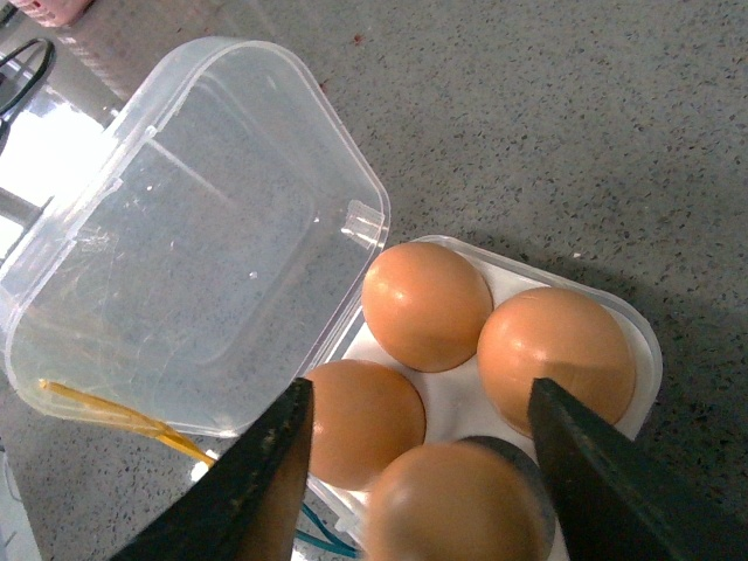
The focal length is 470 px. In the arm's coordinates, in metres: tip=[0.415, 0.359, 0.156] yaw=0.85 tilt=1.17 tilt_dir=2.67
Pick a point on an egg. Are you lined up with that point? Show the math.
Egg: at (455, 503)
Spot straight below the gripper: (484, 443)
Error right in the picture ≈ 0.008 m (measured parallel to the ground, though from here the point appears left of the landing spot)
Error up in the picture ≈ -0.023 m
Picture right, in the arm's axes = (cos(yaw), sin(yaw)) = (cos(0.85), sin(0.85)) = (0.660, 0.751)
Picture up, in the arm's axes = (-sin(yaw), cos(yaw)) = (-0.751, 0.660)
Move = error right × picture right + error up × picture up = 0.008 × (0.660, 0.751) + (-0.023) × (-0.751, 0.660) = (0.023, -0.009) m
New position = tip + move = (0.415, 0.359) + (0.023, -0.009) = (0.438, 0.350) m
Distance to move = √(0.023² + (-0.009)²) = 0.025 m
Lined up (within 0.02 m)? 0.025 ≥ 0.02, so no
